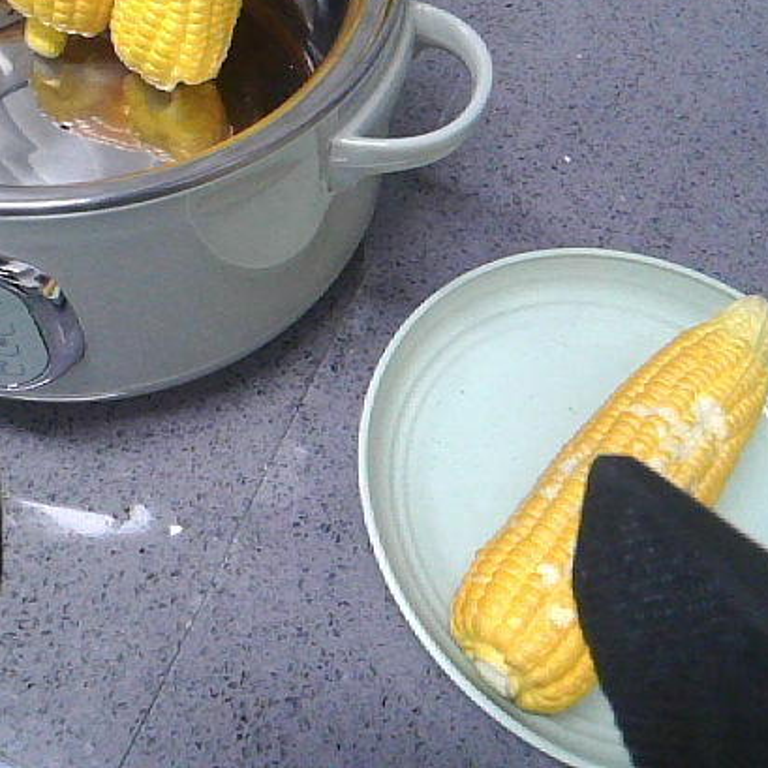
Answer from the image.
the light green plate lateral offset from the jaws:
right 8.2 cm
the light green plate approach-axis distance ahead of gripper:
23.6 cm
